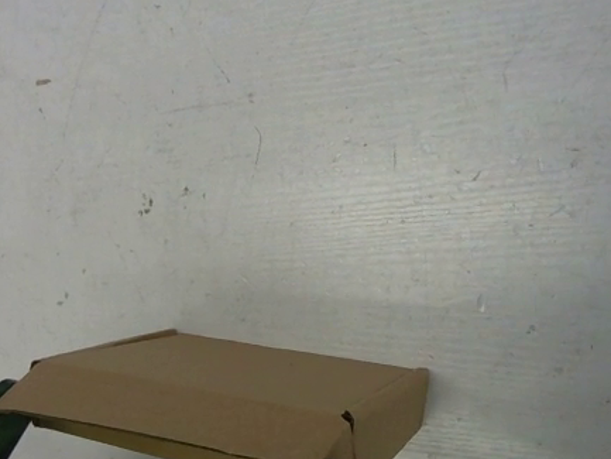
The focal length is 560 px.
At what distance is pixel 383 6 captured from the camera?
0.24 m

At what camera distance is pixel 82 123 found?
0.31 m

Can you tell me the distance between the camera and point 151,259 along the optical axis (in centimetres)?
28.4

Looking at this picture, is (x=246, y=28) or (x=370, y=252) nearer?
(x=370, y=252)

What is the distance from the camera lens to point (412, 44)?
0.759 ft

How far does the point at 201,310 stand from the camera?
0.27m

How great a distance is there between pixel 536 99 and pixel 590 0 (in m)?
0.04

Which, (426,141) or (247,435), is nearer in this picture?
(247,435)

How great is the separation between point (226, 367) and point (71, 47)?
21.2cm

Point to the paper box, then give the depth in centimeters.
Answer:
[210,394], 17.7 centimeters

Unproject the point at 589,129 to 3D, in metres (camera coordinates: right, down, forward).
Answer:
(0.103, -0.036, 0.201)

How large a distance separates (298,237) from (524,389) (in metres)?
0.11

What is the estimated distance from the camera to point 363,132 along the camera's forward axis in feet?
0.78

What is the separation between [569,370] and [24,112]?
31.6 centimetres

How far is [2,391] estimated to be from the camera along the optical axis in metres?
0.20

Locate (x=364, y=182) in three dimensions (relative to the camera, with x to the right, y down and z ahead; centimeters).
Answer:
(2.5, -2.0, 23.7)

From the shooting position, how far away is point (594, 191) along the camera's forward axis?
0.651 feet

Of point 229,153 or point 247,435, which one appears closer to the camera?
point 247,435
